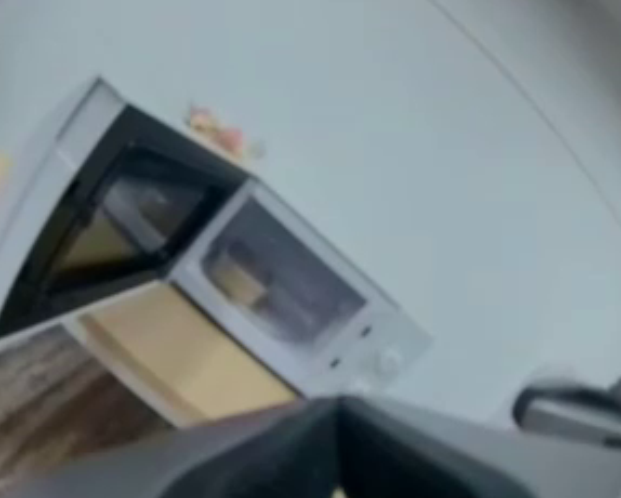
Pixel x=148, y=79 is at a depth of 125.3 centimeters.
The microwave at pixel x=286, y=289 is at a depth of 56.9 centimeters.
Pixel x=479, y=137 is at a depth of 130.8 centimeters.
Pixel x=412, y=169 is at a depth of 131.2 centimeters.
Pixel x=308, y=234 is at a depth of 52.7 centimeters.
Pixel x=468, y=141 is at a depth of 130.7 centimeters.
